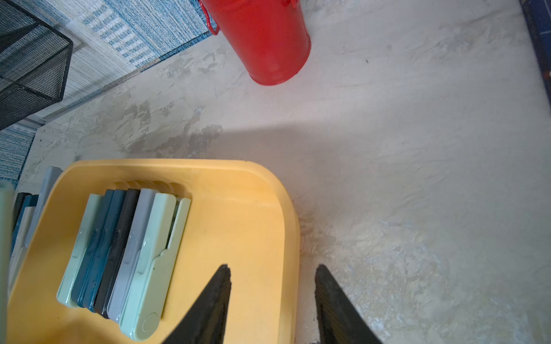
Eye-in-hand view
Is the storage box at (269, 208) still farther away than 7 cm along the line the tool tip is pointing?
yes
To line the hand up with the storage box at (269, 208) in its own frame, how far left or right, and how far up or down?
left: 0.5 cm, down: 4.1 cm
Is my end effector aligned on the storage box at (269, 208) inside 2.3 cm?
no
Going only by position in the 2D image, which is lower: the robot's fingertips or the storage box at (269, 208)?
the robot's fingertips
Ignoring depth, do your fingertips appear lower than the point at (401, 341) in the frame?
no
